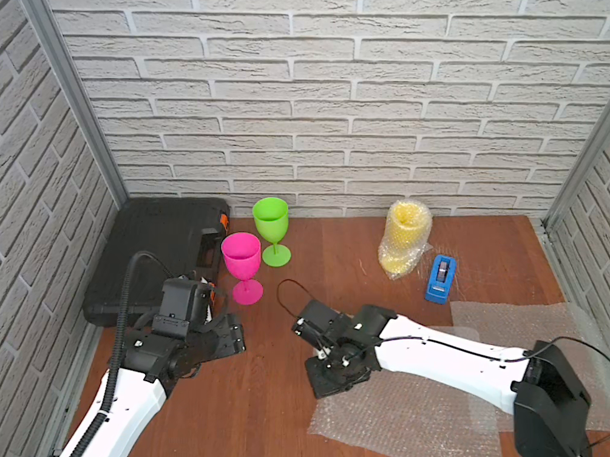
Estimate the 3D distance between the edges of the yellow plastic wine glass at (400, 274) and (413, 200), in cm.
18.8
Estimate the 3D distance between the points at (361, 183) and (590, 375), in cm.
69.1
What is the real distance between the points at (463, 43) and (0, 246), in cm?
94.7
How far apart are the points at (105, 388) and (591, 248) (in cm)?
111.1
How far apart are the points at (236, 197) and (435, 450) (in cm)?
79.5
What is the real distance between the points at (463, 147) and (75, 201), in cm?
92.3
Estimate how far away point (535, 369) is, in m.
0.515
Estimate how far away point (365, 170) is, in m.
1.152
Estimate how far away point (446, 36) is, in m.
0.886
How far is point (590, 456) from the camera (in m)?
0.824
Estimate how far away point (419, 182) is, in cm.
118.1
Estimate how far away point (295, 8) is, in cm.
84.1
